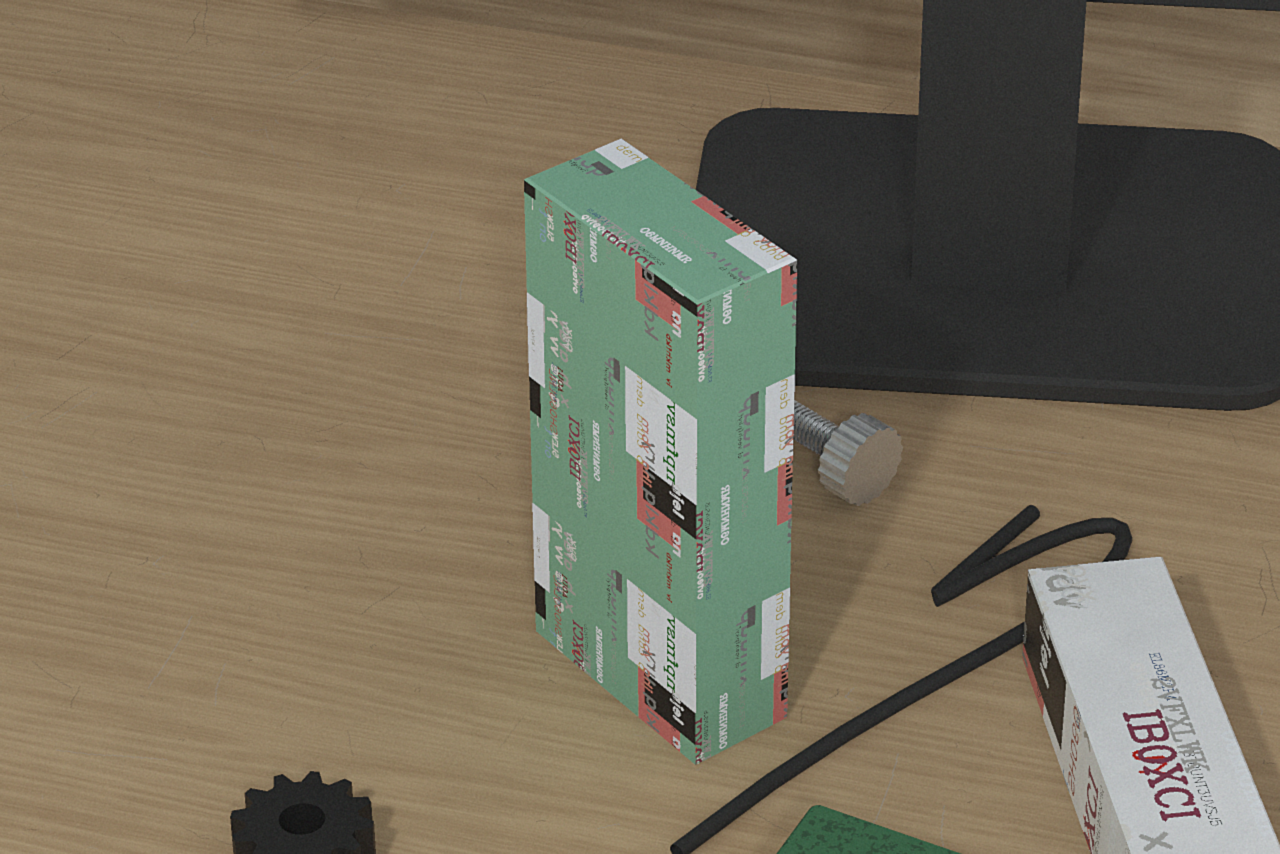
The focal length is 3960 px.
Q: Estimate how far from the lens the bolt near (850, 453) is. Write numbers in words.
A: one hundred thirty-one centimetres
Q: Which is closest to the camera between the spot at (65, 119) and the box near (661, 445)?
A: the box near (661, 445)
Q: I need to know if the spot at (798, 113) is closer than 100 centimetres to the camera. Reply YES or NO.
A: NO
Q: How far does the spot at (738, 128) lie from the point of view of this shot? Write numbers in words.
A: one hundred fifty centimetres
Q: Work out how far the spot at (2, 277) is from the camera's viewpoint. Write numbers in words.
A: one hundred forty-four centimetres
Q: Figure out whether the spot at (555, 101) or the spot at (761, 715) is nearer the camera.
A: the spot at (761, 715)
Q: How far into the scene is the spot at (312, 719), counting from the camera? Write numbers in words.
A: one hundred twenty-four centimetres
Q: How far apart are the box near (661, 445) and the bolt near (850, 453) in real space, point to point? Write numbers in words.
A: sixteen centimetres
